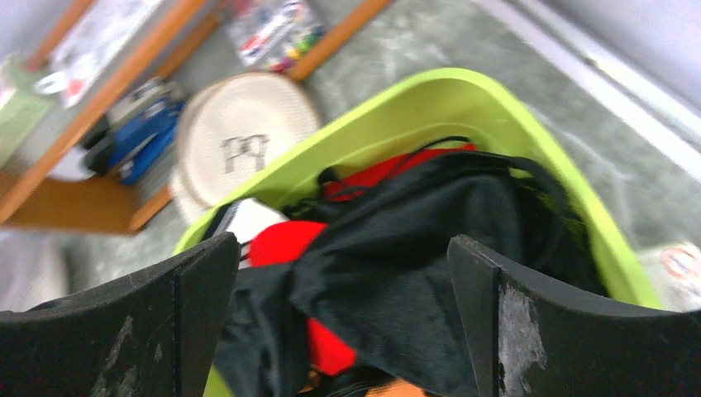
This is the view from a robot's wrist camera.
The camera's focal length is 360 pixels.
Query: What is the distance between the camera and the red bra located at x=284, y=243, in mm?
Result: Its depth is about 268 millimeters.
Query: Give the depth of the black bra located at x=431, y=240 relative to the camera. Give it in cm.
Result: I'd estimate 22.6 centimeters.
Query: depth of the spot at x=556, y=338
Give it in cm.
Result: 6.8 centimeters or so.
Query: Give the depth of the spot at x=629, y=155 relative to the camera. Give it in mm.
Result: Looks like 270 millimeters.
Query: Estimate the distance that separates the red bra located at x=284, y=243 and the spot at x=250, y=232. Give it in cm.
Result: The distance is about 6.0 centimeters.
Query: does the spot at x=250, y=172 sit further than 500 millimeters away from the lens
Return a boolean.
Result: False
